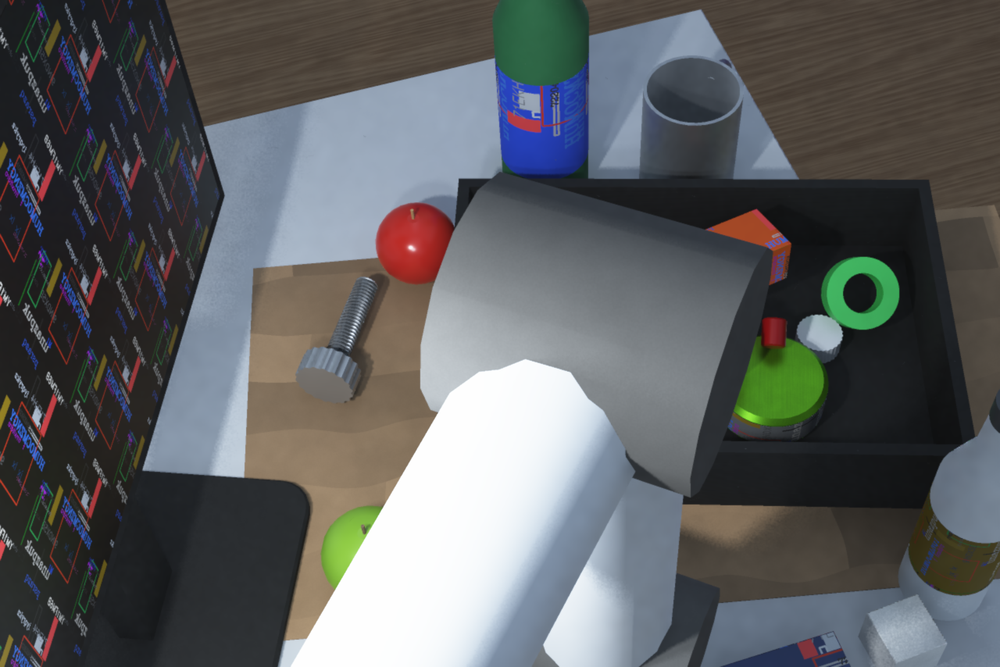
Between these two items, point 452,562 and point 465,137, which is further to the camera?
point 465,137

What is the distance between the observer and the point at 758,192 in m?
1.136

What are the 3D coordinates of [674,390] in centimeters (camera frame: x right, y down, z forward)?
(6.3, 2.1, 50.7)

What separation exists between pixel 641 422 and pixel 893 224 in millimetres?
710

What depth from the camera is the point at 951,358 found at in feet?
3.356

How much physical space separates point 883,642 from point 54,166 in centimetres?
60.6

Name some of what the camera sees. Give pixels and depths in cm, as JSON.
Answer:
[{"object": "bolt", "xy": [335, 362], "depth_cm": 108.4}, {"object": "block", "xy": [902, 635], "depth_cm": 93.7}]

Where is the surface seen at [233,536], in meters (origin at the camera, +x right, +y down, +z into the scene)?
(-0.198, 0.151, 1.038)

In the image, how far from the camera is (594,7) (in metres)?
2.778

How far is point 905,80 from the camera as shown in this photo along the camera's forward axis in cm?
261.6

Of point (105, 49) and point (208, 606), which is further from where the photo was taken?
point (208, 606)

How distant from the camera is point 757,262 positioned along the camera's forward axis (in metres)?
0.522

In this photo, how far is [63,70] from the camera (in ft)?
2.502

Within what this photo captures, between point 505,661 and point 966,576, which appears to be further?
point 966,576

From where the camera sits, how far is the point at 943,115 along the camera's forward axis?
2558 mm

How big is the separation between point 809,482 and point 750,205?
253mm

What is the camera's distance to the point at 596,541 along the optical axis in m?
0.532

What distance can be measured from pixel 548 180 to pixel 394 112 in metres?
0.229
